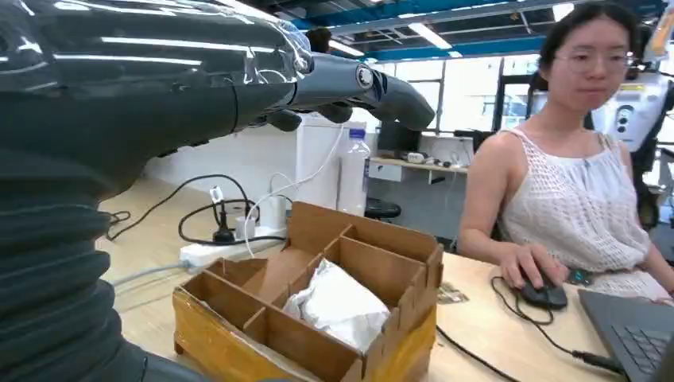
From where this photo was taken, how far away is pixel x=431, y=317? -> 30.7 cm
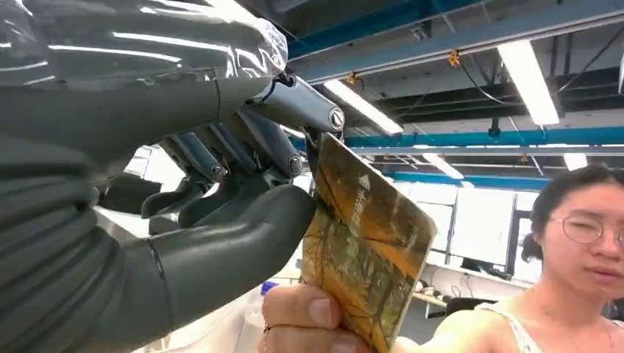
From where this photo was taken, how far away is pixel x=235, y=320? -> 45.6 cm
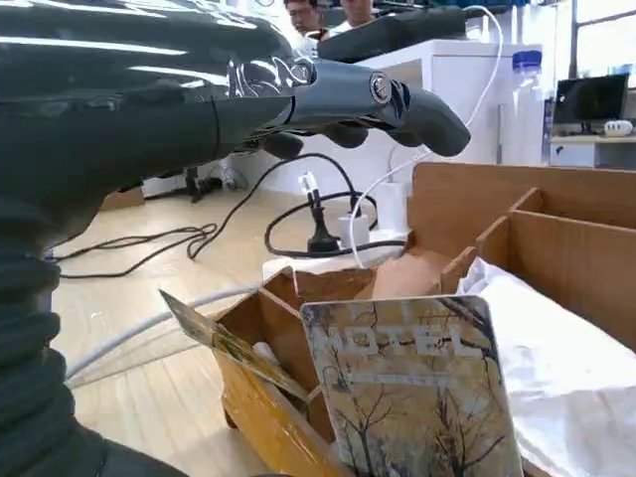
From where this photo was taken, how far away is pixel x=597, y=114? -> 194.9 cm
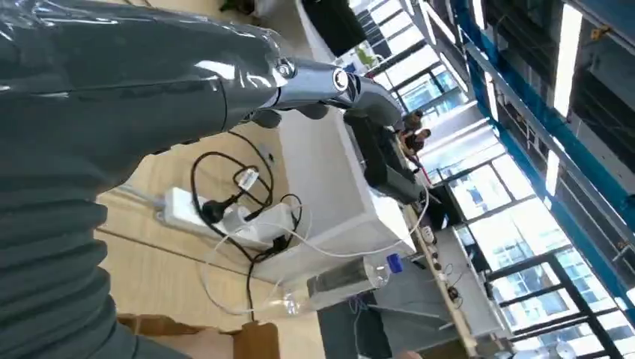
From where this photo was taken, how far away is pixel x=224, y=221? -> 49.7 cm
